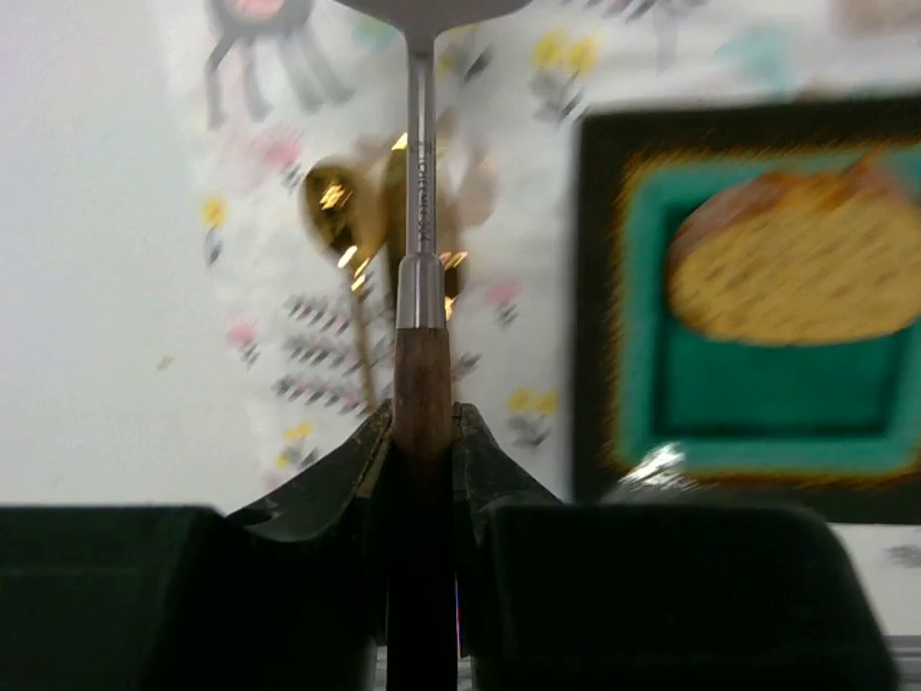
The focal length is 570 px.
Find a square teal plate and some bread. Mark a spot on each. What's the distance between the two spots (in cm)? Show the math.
Square teal plate: at (816, 425), depth ≈ 29.0 cm
Bread: at (792, 258), depth ≈ 24.3 cm
Gap across the image ≈ 8.9 cm
Depth gap = 29.0 - 24.3 = 4.7 cm
Distance = sqrt(gap across the image^2 + depth gap^2) = sqrt(8.9^2 + 4.7^2) = 10.1 cm
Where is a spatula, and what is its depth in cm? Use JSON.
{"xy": [420, 572], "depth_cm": 9.9}
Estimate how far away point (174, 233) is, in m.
0.296
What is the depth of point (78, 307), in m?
0.315
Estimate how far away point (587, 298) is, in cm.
27.0
